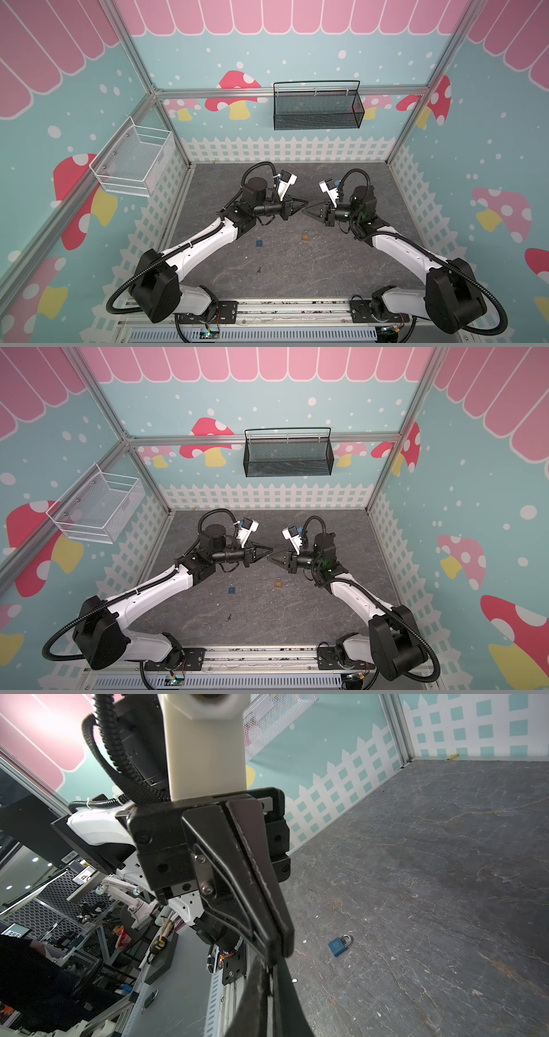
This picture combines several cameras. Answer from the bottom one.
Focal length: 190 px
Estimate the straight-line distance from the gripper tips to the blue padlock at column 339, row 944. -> roughly 0.305 m
